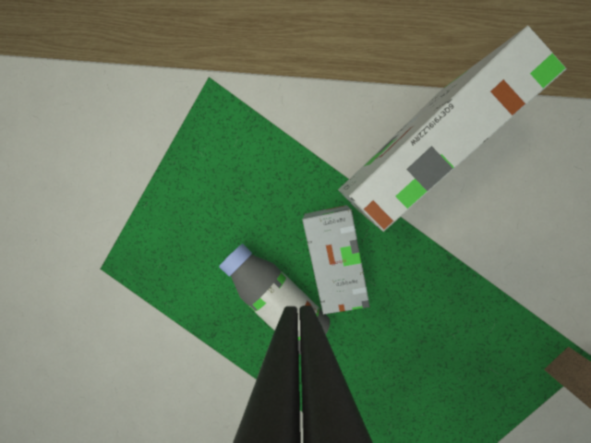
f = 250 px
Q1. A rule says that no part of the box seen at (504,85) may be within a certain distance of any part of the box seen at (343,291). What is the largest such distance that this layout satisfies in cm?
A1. 0.4 cm

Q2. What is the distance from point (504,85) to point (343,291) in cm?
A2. 17.1 cm

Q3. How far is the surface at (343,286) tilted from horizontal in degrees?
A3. 0 degrees

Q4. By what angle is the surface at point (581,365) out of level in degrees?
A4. 90 degrees

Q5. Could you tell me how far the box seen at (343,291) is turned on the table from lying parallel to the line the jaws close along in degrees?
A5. 79 degrees

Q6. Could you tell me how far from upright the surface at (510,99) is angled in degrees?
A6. 90 degrees

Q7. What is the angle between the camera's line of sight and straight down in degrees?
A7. 11 degrees

